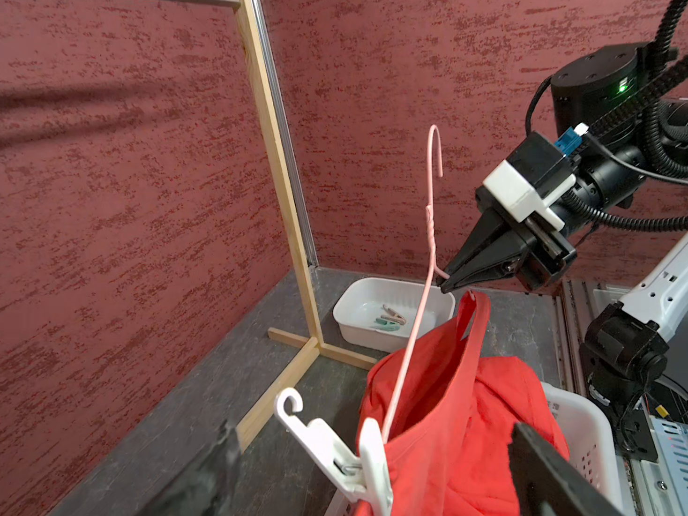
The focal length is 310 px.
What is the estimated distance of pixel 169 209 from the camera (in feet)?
2.106

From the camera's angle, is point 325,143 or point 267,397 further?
point 325,143

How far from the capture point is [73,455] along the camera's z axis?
1.784 ft

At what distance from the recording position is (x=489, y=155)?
26.86 inches

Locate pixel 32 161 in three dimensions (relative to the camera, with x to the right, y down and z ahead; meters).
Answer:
(-0.414, -0.121, 0.469)

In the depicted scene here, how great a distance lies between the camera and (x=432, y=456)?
0.186m

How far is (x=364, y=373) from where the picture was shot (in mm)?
608

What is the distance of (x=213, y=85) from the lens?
70.7cm

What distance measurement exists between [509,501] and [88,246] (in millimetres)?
670

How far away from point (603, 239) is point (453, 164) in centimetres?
37.0

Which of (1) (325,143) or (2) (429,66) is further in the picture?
(1) (325,143)

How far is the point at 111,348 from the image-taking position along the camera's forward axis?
0.576m

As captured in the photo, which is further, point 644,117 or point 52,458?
point 52,458

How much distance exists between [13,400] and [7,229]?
218mm

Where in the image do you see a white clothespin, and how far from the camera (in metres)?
(348, 462), 0.137 metres

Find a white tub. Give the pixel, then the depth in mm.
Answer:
[368, 299], 769 mm

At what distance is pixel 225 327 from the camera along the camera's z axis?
2.590 ft

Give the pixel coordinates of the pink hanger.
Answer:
(419,317)

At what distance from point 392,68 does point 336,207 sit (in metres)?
0.373

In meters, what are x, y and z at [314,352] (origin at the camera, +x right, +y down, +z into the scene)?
(-0.057, 0.182, 0.654)
